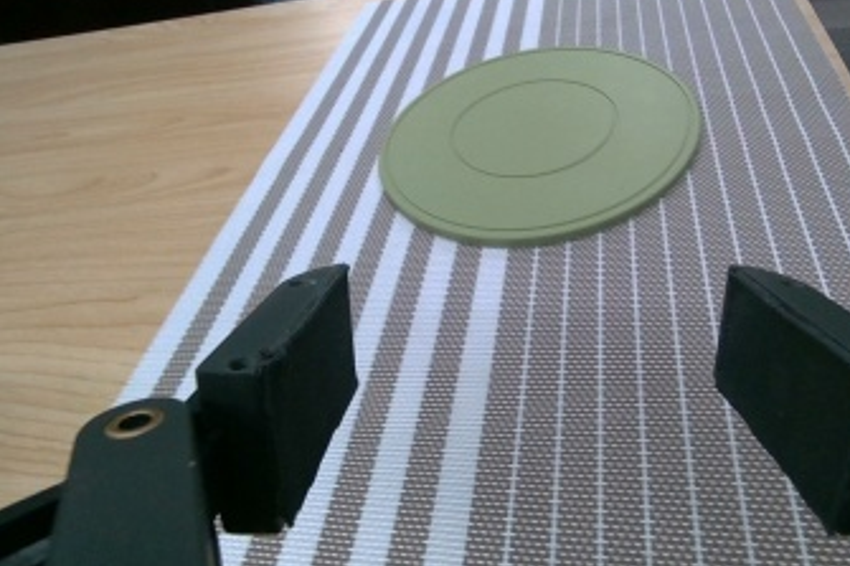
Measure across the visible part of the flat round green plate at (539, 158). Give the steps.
Real size: about 15.5 cm
Edges: (382, 158), (699, 137)
Size in the image = sqrt((699 - 382)^2 + (158 - 137)^2) = 318 px
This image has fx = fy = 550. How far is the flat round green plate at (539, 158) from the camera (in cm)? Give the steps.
Depth = focal length * real size / size in the image = 550 * 15.5 / 318 = 26.8 cm
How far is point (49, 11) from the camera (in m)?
1.281
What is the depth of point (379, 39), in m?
0.399
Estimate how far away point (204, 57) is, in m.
0.443
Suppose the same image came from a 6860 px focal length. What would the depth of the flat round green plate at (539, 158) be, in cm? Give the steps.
Depth = focal length * real size / size in the image = 6860 * 15.5 / 318 = 334.4 cm
